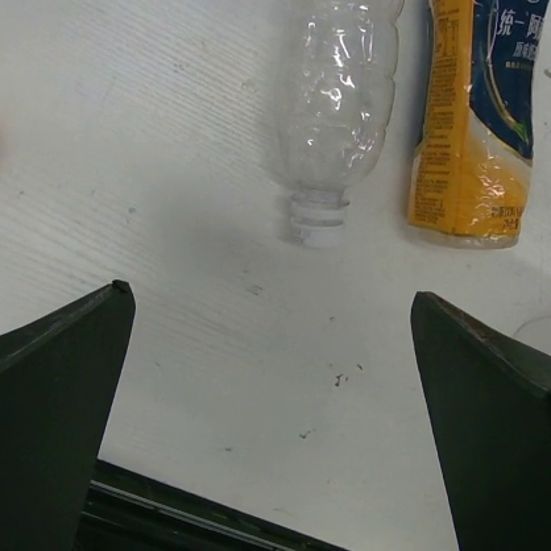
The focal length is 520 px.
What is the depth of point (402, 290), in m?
0.33
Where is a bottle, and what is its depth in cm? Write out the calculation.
Position in the image: (340, 56)
Edge pixels: (283, 73), (393, 86)
Size in the image = sqrt((393 - 283)^2 + (86 - 73)^2) = 111 px
Physical size: about 5.6 cm
Distance = focal length * physical size / size in the image = 520 * 5.6 / 111 = 26.2 cm
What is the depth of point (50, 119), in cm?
27.8
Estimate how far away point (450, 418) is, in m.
0.11
